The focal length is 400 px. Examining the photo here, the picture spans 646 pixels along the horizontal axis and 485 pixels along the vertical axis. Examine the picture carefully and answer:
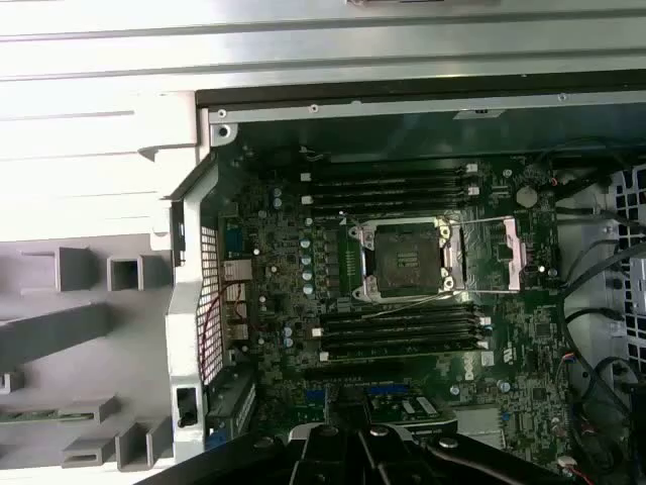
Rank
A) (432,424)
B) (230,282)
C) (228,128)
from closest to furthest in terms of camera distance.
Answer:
(228,128) < (432,424) < (230,282)

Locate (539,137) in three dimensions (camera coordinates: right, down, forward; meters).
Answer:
(0.170, -0.085, 0.309)

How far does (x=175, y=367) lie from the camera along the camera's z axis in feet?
0.685

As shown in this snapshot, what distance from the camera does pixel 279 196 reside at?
14.23 inches

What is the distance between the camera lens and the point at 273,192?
0.360 metres

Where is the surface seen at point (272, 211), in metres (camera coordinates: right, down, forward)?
(-0.044, -0.031, 0.363)

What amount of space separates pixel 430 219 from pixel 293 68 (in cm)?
19.6

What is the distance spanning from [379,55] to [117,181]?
28.0 centimetres

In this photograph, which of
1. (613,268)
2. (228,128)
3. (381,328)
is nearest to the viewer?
(228,128)

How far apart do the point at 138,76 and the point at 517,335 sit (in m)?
0.434

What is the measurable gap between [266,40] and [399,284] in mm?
266

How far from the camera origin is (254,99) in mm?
214

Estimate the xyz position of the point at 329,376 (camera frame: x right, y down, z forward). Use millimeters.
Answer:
(8, 116, 357)

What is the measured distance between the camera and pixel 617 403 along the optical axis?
34.7cm

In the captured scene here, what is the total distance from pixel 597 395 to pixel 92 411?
45.0 centimetres

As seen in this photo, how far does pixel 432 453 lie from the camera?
99 millimetres

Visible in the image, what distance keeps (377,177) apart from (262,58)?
0.533 ft

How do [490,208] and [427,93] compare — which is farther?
[490,208]

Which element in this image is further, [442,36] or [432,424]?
[442,36]

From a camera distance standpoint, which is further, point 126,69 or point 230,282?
point 126,69

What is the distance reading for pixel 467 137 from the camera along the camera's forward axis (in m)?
0.299

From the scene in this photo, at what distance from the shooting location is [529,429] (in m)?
0.363

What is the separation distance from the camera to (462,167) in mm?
357
